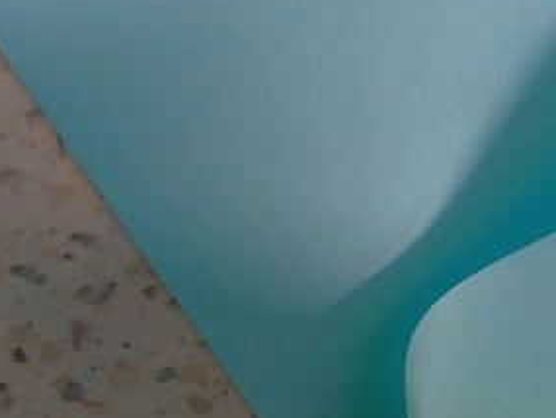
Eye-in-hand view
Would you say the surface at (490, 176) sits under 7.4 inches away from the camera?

Yes

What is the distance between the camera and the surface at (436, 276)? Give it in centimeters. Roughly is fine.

10 centimeters.

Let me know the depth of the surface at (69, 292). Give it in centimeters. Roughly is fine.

I'd estimate 9 centimeters.

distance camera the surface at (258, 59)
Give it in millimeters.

Estimated at 89 millimeters.

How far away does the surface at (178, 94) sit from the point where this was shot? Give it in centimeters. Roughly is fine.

The depth is 9 centimeters.

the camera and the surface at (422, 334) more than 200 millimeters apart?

No

